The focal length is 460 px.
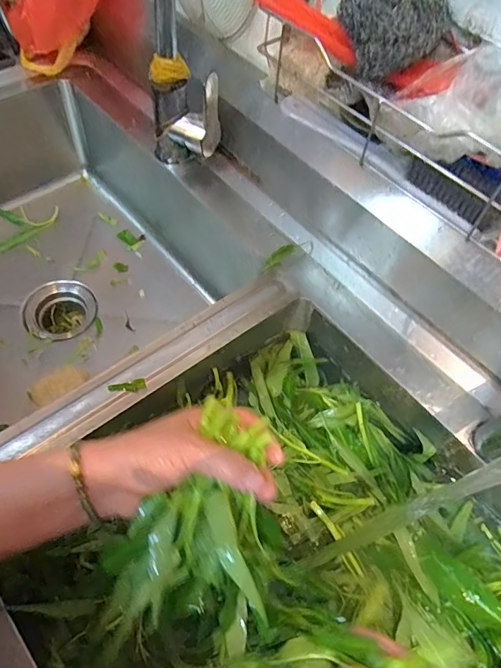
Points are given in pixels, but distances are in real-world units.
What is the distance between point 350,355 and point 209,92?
13.70 inches

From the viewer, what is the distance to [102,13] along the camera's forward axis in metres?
0.741

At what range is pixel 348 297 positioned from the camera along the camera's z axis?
0.548 m

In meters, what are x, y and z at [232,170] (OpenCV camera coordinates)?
(-0.025, -0.218, 0.648)

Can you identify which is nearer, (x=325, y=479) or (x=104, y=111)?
(x=325, y=479)

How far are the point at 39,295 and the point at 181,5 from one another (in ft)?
1.471

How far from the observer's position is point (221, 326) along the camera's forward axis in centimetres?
49.8

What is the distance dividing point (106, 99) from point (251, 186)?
32.6cm

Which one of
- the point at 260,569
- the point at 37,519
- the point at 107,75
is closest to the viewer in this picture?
the point at 37,519

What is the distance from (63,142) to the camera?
0.819 metres

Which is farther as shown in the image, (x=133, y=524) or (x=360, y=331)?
(x=360, y=331)

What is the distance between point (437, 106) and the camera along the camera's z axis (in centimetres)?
34.3

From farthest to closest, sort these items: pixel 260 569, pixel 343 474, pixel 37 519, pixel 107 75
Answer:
pixel 107 75, pixel 343 474, pixel 260 569, pixel 37 519

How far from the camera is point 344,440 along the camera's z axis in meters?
0.505

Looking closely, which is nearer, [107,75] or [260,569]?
[260,569]

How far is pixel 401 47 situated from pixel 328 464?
0.376 metres

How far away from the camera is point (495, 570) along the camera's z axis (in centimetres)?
43.7

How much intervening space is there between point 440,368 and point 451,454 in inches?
3.60

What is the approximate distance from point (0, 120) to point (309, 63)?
54.7 cm

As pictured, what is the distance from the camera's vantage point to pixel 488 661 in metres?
0.409

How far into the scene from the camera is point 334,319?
53.8cm

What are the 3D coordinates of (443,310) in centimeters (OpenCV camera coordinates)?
(22.2, -2.4, 54.3)

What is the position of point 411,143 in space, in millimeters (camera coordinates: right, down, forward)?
(124, -144, 374)
